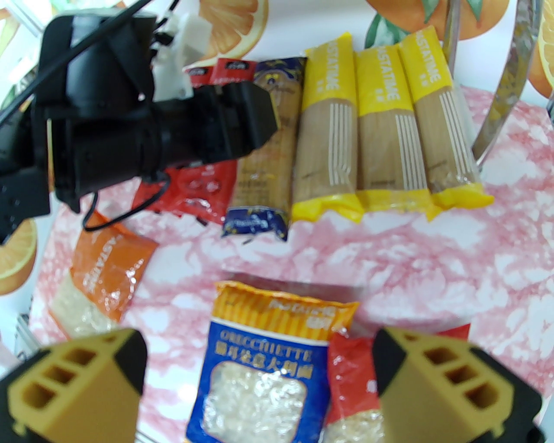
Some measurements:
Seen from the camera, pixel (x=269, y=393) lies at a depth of 10.9 inches.
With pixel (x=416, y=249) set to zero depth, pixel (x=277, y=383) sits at -1.9 inches.
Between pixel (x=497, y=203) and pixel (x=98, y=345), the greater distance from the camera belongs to pixel (x=497, y=203).
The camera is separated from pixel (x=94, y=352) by 2.7 inches.
